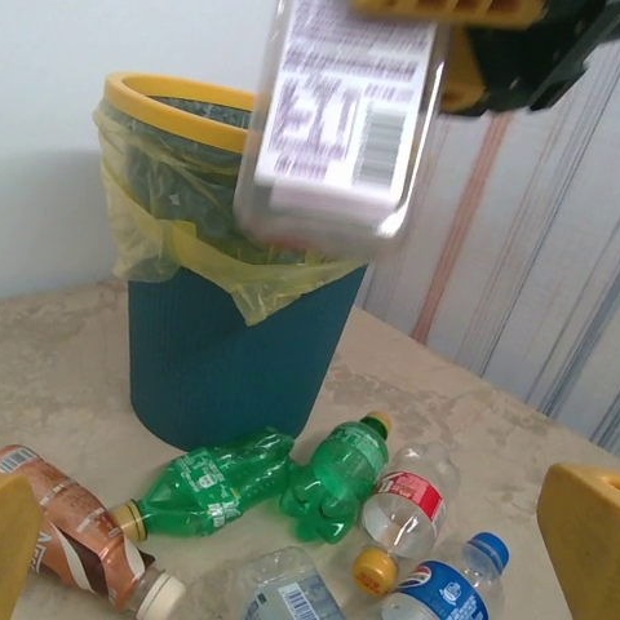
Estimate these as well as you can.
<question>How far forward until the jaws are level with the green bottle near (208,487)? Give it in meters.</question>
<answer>0.226</answer>
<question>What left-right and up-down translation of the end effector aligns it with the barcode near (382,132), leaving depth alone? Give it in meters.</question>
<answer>right 0.035, up 0.049</answer>
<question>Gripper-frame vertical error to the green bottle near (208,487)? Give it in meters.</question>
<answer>down 0.232</answer>
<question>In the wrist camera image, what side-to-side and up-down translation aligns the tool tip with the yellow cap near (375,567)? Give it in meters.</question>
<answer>right 0.067, down 0.252</answer>
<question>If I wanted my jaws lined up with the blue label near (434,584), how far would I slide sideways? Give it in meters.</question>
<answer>right 0.104</answer>
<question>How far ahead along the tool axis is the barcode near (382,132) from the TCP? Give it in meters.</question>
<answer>0.118</answer>
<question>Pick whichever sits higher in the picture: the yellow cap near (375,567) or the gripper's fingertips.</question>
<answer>the gripper's fingertips</answer>
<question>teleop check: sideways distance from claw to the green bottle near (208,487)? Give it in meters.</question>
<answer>left 0.058</answer>
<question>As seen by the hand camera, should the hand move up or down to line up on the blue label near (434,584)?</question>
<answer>down</answer>
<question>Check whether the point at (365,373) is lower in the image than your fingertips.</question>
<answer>no</answer>
